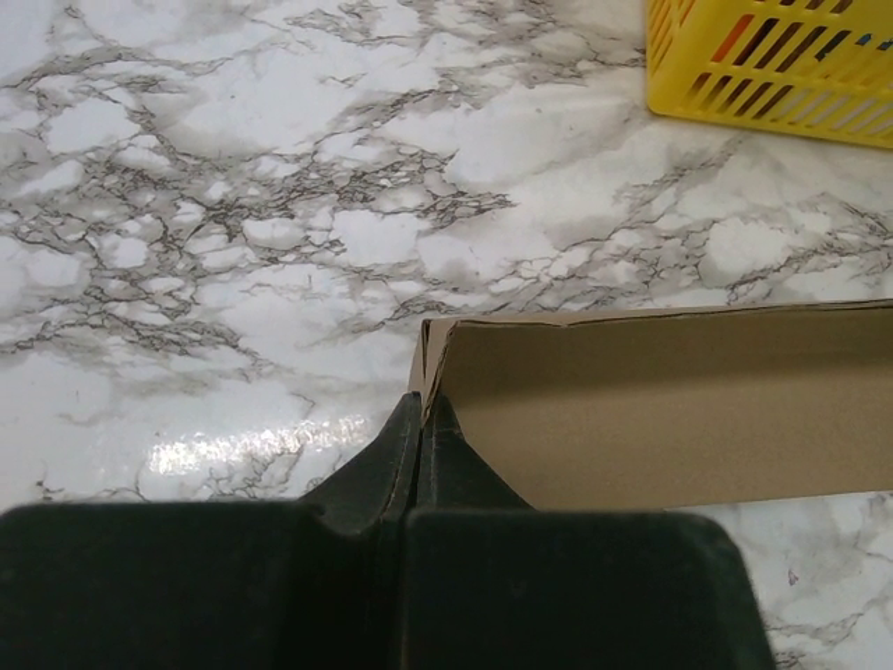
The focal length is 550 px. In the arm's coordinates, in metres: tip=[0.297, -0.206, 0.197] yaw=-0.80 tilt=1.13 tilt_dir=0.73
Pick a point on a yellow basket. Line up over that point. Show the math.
Yellow basket: at (786, 66)
Going straight down, the gripper lands at: (410, 451)
Gap right in the picture ≈ 0.235 m
Gap up in the picture ≈ 0.239 m
Picture right, in the arm's axes = (cos(yaw), sin(yaw)) = (cos(-0.80), sin(-0.80)) = (0.697, -0.717)
Picture up, in the arm's axes = (-sin(yaw), cos(yaw)) = (0.717, 0.697)
Move = gap right * picture right + gap up * picture up = 0.235 * (0.697, -0.717) + 0.239 * (0.717, 0.697) = (0.335, -0.002) m
New position = tip + move = (0.297, -0.206) + (0.335, -0.002) = (0.632, -0.208) m
Length of the move = sqrt(0.335^2 + (-0.002)^2) = 0.335 m
Lined up already (within 0.02 m)? 0.335 >= 0.02, so no
